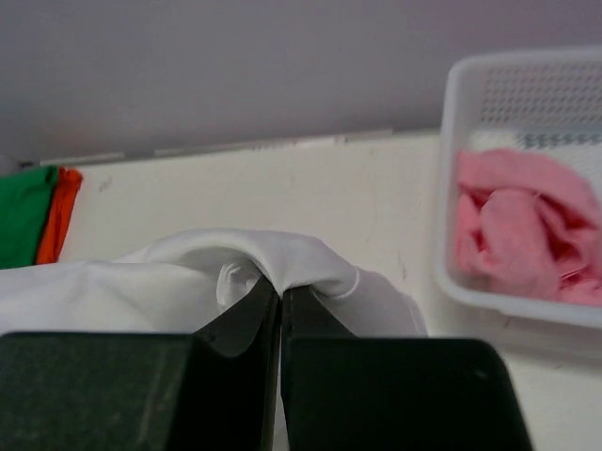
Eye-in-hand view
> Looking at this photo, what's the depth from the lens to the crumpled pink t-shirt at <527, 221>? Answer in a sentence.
The camera sees the crumpled pink t-shirt at <527, 221> at a depth of 35.2 cm.
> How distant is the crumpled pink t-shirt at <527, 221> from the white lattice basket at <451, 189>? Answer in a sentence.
The white lattice basket at <451, 189> and the crumpled pink t-shirt at <527, 221> sit about 8.4 cm from each other.
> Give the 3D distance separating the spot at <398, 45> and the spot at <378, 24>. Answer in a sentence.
Going straight from the spot at <398, 45> to the spot at <378, 24> covers 4.0 cm.
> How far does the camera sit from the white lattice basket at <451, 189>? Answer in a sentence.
The z-distance from the camera to the white lattice basket at <451, 189> is 40.9 cm.
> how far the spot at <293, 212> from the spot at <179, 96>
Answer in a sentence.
The actual distance between the spot at <293, 212> and the spot at <179, 96> is close to 28.0 cm.
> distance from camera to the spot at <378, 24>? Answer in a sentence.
The distance from the camera to the spot at <378, 24> is 46.5 cm.
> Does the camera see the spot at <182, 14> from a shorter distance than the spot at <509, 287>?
no
